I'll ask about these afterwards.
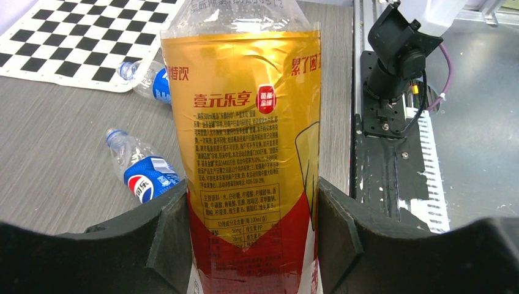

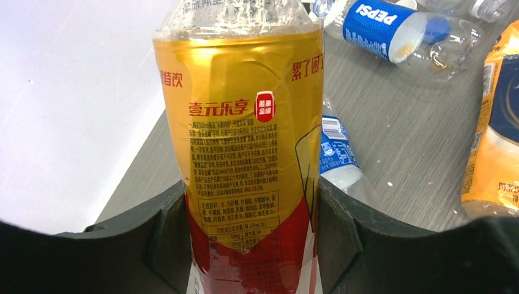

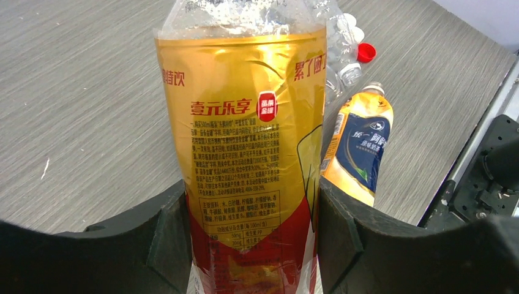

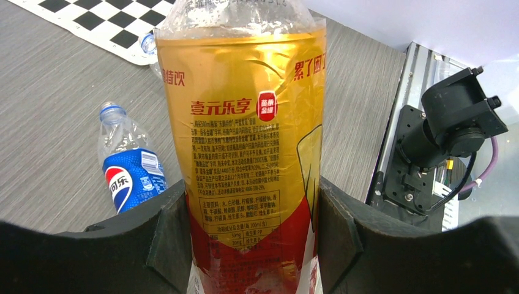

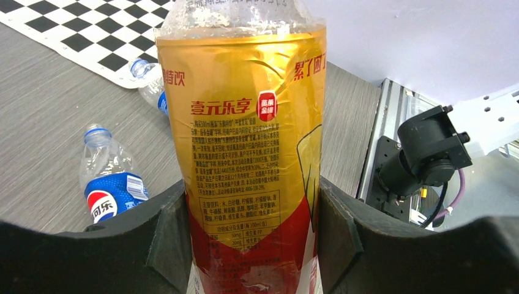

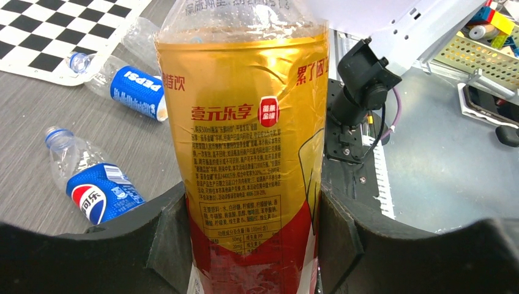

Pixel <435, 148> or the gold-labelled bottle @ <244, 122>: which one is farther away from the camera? Pixel <435, 148>.
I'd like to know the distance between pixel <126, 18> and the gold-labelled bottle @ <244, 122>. 58.1 centimeters.
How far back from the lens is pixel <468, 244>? 3.9 centimeters.
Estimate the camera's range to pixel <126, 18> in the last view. 53.2 centimeters.
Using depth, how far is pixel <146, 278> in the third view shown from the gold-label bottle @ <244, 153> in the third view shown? 4.7 centimeters.
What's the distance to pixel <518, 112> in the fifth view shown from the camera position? 29.0 centimeters.
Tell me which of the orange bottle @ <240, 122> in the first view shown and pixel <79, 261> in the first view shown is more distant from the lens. The orange bottle @ <240, 122> in the first view shown.
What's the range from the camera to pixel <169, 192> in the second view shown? 11.3 centimeters.
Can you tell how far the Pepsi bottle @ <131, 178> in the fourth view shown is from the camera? 28.1 centimeters.
